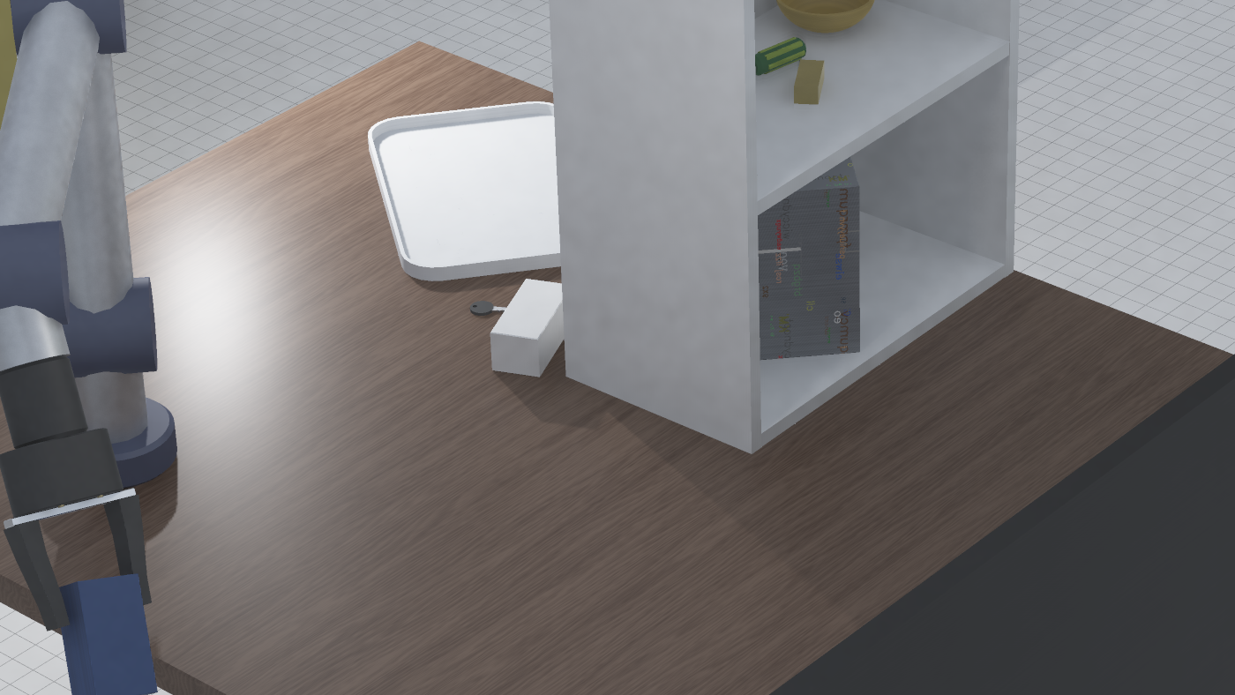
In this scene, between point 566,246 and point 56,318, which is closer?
point 56,318

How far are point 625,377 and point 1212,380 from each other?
612 mm

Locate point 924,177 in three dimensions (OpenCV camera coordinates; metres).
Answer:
(0.280, -0.155, 3.725)

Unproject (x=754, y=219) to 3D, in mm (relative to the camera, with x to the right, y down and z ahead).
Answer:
(113, -106, 3362)

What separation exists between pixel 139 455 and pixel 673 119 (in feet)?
1.756

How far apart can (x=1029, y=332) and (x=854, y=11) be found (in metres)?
0.326

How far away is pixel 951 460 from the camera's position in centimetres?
345.5

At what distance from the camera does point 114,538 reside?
3.138 meters

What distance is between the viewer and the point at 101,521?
11.210 ft

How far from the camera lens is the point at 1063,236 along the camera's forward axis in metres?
5.081

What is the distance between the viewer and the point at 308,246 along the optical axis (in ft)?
12.470

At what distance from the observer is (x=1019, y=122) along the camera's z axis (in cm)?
534.0

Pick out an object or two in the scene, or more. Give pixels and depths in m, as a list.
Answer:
- bowl (825,13): 3.635 m
- box (812,269): 3.534 m

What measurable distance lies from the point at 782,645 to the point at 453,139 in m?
0.898

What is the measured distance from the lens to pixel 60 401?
3092 millimetres

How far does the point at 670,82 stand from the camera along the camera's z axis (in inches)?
131.66

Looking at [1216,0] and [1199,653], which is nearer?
[1199,653]
